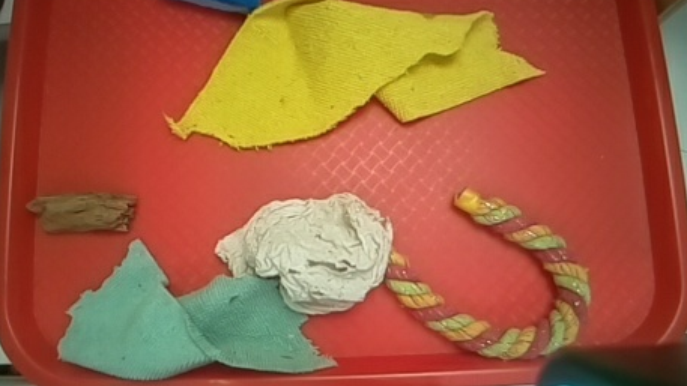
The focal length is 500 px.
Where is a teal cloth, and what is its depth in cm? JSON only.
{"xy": [131, 331], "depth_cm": 26.7}
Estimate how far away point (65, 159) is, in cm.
29.5
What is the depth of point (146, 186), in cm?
29.2
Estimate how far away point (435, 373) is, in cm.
26.9
